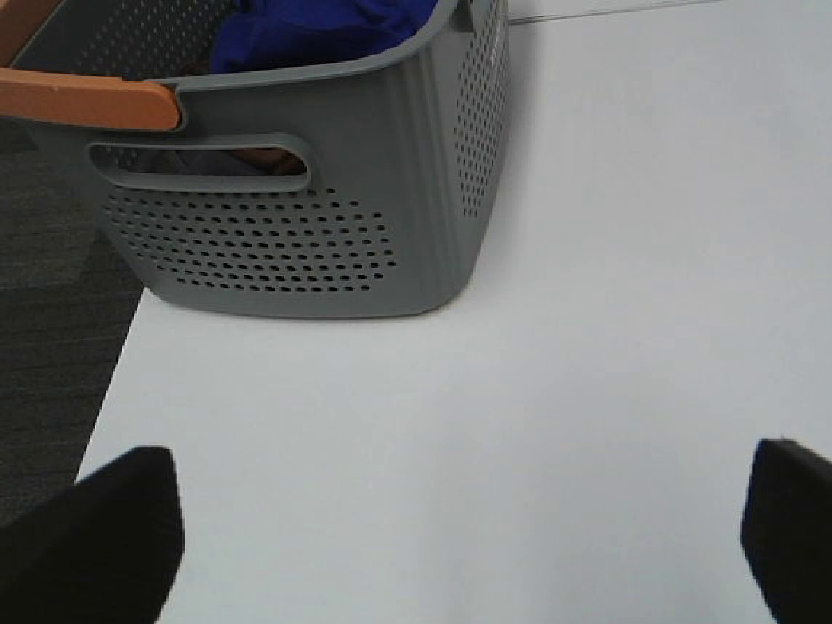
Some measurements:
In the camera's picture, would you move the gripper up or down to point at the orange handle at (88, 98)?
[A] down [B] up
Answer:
B
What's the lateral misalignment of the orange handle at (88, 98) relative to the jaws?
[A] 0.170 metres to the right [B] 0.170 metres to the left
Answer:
B
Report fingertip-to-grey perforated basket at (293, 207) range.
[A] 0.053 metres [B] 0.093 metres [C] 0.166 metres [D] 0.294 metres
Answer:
D
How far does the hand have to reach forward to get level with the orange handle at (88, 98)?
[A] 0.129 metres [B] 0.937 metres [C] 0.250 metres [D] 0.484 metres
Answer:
C
